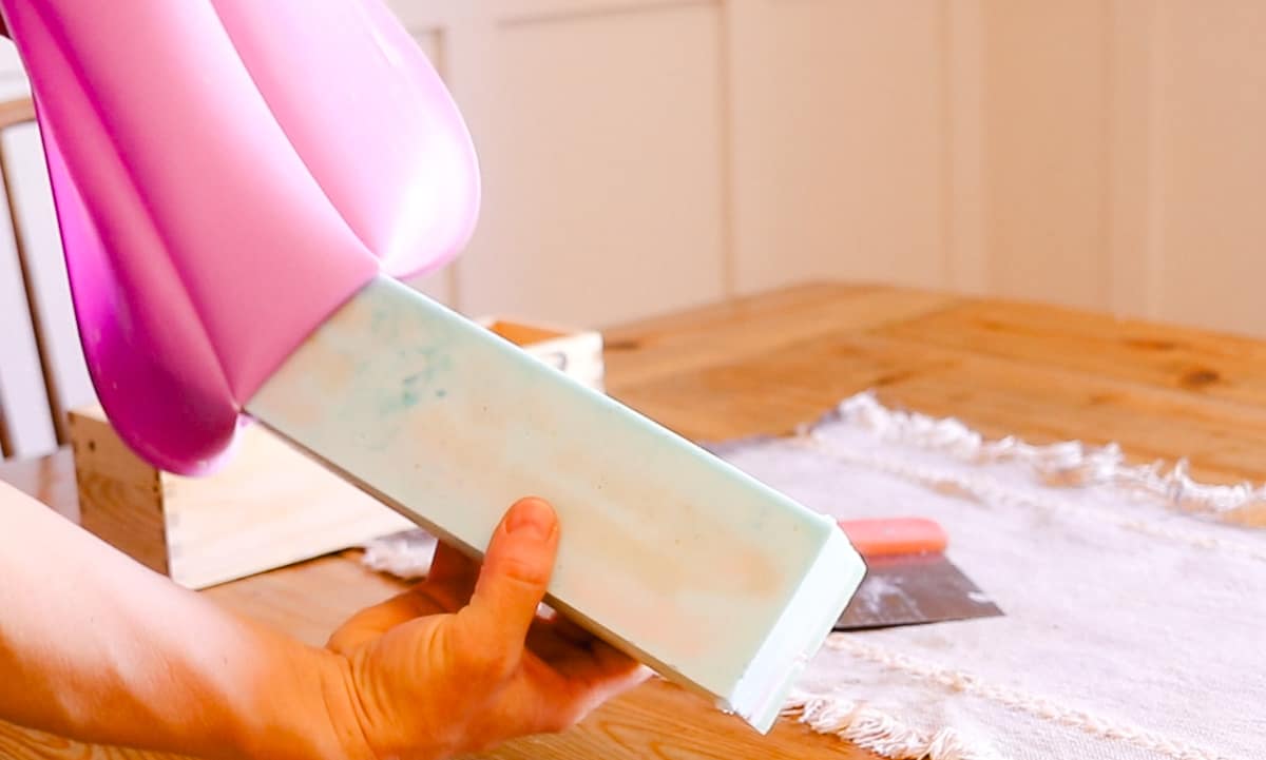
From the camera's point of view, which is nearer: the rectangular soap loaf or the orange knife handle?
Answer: the rectangular soap loaf
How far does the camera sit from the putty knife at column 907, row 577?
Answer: 118.4 cm
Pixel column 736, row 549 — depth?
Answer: 91.2 cm
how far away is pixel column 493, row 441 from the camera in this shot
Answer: 94.6 cm
